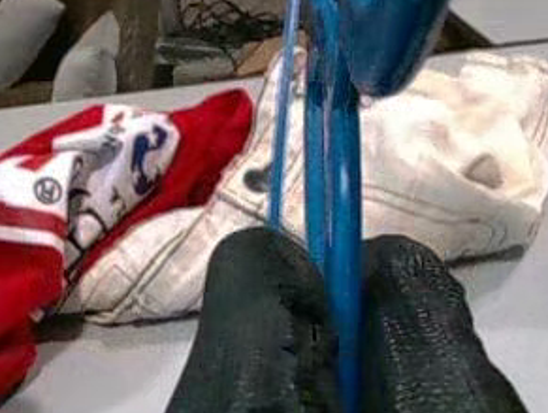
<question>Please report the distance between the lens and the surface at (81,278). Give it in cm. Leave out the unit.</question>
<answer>42.4</answer>
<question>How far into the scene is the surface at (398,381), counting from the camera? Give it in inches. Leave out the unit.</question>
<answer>2.7</answer>
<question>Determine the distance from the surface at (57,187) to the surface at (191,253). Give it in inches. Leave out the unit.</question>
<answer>3.1</answer>
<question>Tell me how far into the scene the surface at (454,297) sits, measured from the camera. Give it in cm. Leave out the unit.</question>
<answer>8.3</answer>
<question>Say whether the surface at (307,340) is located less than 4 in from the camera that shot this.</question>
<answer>Yes</answer>
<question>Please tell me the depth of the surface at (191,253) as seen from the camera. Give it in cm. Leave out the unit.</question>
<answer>41.1</answer>
